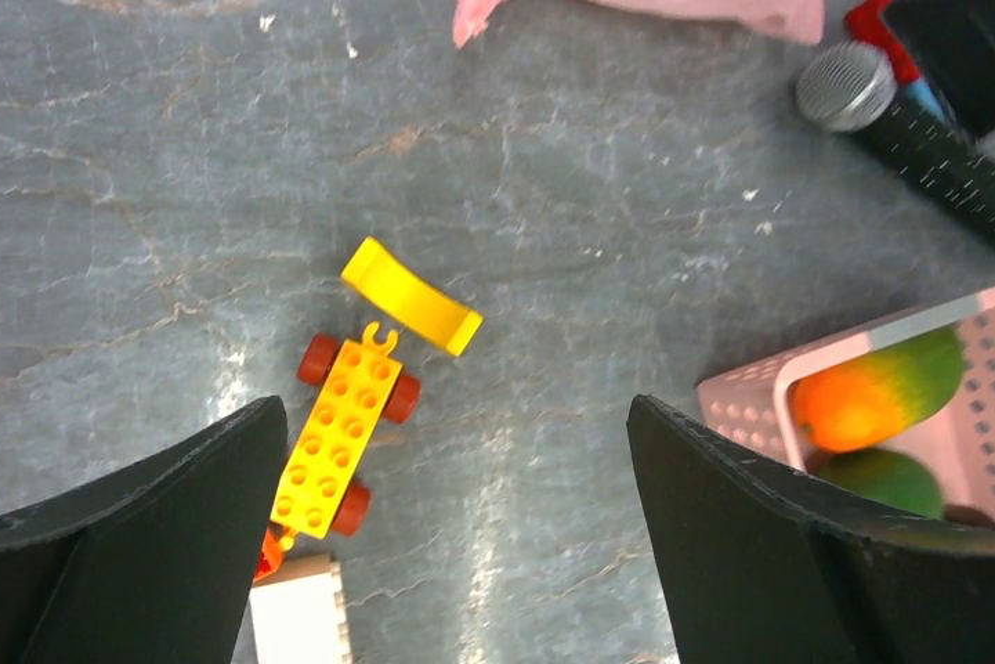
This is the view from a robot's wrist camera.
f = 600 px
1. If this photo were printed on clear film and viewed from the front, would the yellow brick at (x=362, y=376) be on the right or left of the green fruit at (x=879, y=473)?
left
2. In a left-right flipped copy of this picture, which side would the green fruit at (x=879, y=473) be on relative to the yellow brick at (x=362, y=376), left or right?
left
